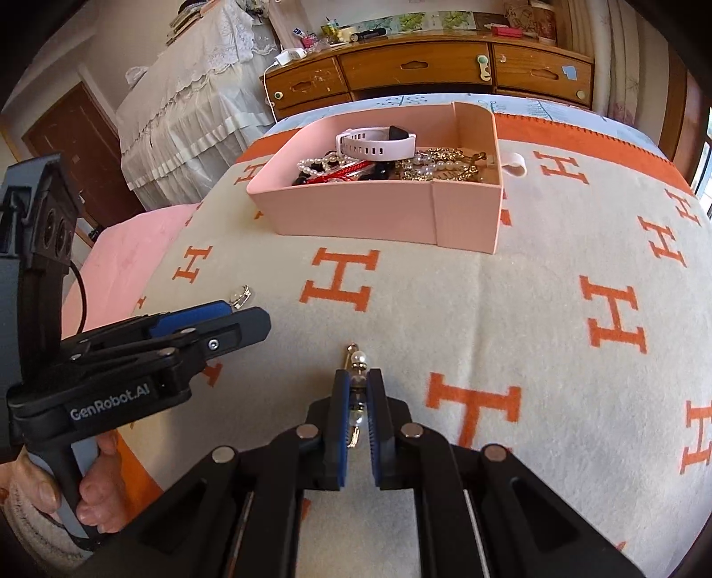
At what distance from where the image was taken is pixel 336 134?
9.15 inches

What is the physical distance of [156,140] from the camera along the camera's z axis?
1.00 m

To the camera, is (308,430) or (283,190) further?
(283,190)

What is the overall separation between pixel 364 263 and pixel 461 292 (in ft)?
0.20

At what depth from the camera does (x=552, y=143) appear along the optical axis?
0.18 metres

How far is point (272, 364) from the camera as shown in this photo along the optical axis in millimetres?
152

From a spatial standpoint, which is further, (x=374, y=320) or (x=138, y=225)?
(x=138, y=225)

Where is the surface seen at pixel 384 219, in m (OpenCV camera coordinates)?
(0.017, -0.052, 0.157)

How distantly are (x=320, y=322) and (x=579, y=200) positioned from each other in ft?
0.70

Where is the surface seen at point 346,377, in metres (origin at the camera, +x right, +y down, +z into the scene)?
(-0.004, 0.030, 0.112)

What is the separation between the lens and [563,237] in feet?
0.45

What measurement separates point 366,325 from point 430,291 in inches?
1.56

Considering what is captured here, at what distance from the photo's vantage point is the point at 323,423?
0.280 feet

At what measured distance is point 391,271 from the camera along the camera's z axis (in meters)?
0.16

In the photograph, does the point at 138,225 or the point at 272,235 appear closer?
the point at 272,235

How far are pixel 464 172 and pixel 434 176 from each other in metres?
0.02

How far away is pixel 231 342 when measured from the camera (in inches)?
4.80

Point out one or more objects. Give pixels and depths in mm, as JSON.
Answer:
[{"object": "gold pearl pin", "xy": [357, 356], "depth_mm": 135}, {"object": "brooch", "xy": [240, 296], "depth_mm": 186}]
